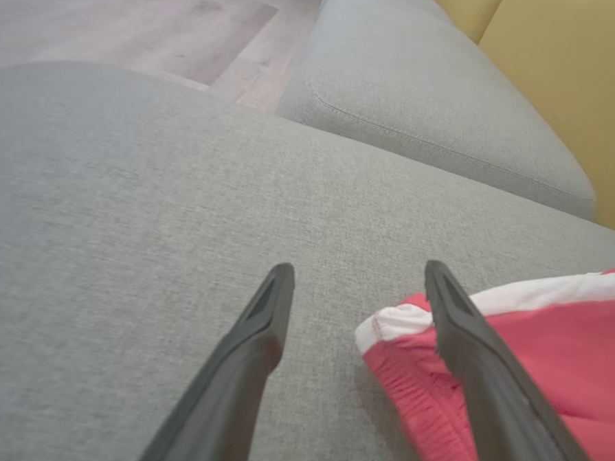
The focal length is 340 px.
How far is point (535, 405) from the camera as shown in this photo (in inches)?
2.10

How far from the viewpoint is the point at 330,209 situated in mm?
224

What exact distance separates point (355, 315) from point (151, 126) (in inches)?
7.71

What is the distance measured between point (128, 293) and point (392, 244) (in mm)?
143

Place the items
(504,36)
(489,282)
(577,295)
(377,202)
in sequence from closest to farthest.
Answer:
(577,295), (489,282), (377,202), (504,36)

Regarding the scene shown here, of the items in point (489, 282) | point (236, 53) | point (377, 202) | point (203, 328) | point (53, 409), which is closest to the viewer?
point (53, 409)

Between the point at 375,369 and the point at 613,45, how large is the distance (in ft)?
3.008

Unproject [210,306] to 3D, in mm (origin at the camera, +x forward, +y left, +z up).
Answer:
(156, 43, -34)

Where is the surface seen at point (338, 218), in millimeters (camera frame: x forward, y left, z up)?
(219, -20, 8)

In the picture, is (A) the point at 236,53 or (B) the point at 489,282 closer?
(B) the point at 489,282

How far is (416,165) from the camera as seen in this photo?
0.330 metres

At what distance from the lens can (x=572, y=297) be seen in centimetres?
16.8

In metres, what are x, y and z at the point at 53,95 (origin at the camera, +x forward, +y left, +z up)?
(0.261, 0.179, 0.096)

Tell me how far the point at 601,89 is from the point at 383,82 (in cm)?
51.5

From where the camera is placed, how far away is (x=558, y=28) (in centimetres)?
80.6

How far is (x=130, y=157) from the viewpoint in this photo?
220 mm

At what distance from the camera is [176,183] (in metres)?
0.211

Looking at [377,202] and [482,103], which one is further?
[482,103]

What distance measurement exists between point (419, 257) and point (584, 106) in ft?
2.455

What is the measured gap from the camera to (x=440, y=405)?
11.0 centimetres

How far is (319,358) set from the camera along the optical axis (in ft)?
0.482

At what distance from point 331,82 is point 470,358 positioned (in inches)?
19.11

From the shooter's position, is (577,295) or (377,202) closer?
(577,295)
